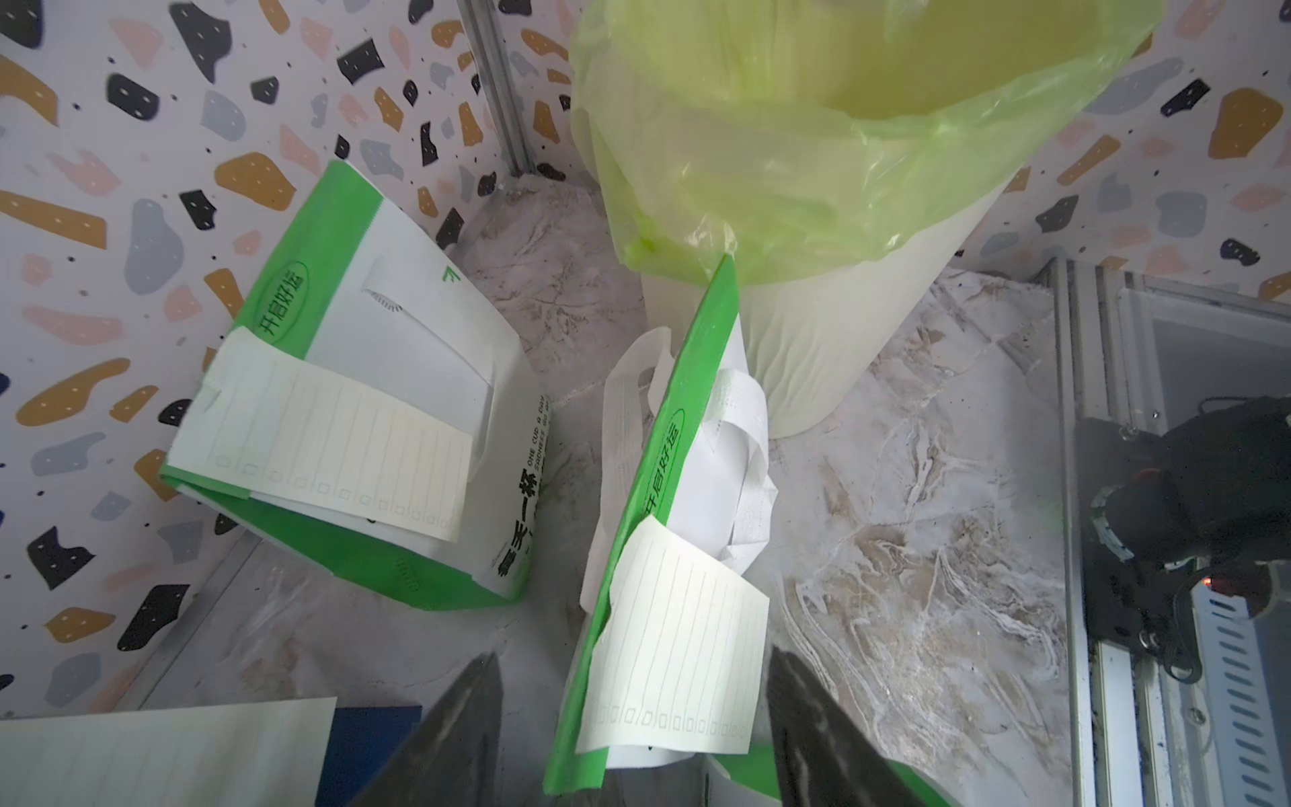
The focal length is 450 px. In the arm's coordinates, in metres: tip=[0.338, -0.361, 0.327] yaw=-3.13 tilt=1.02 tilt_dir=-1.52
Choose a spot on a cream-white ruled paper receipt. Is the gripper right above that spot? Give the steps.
Cream-white ruled paper receipt: pixel (674, 637)
Going straight down, the gripper lands at: (652, 691)
Offset right in the picture ≈ 0.008 m
Offset up in the picture ≈ 0.017 m
Picture right, in the arm's axes = (cos(yaw), sin(yaw)) = (cos(-3.13), sin(-3.13)) = (-1.000, -0.012)
Picture up, in the arm's axes = (-sin(yaw), cos(yaw)) = (0.012, -1.000)
Move = offset right × picture right + offset up × picture up = 0.008 × (-1.000, -0.012) + 0.017 × (0.012, -1.000) = (-0.008, -0.017) m
Goal = tip + move = (0.338, -0.361) + (-0.008, -0.017) = (0.330, -0.378) m
Length of the move = √((-0.008)² + (-0.017)²) = 0.019 m
Lined up (within 0.02 m)? 0.019 < 0.02, so yes
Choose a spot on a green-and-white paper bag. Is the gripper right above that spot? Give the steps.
Green-and-white paper bag: pixel (664, 447)
Going straight down, the gripper lands at: (652, 691)
Offset right in the picture ≈ 0.007 m
Offset up in the picture ≈ 0.073 m
Picture right, in the arm's axes = (cos(yaw), sin(yaw)) = (cos(-3.13), sin(-3.13)) = (-1.000, -0.012)
Picture up, in the arm's axes = (-sin(yaw), cos(yaw)) = (0.012, -1.000)
Move = offset right × picture right + offset up × picture up = 0.007 × (-1.000, -0.012) + 0.073 × (0.012, -1.000) = (-0.006, -0.073) m
Goal = tip + move = (0.338, -0.361) + (-0.006, -0.073) = (0.332, -0.434) m
Length of the move = √((-0.006)² + (-0.073)²) = 0.073 m
Lined up (within 0.02 m)? 0.073 ≥ 0.02, so no
